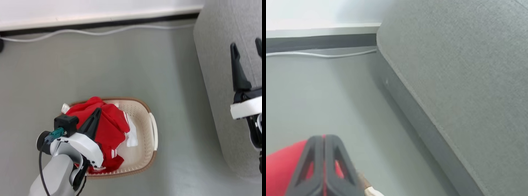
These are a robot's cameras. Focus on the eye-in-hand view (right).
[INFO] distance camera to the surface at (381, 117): 25.6 inches
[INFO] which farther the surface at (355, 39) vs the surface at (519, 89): The surface at (355, 39)
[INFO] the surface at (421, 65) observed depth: 21.0 inches
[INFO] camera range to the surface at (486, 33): 17.5 inches
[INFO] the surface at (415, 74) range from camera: 21.5 inches
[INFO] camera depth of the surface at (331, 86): 25.4 inches
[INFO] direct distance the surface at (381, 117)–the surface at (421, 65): 6.9 inches
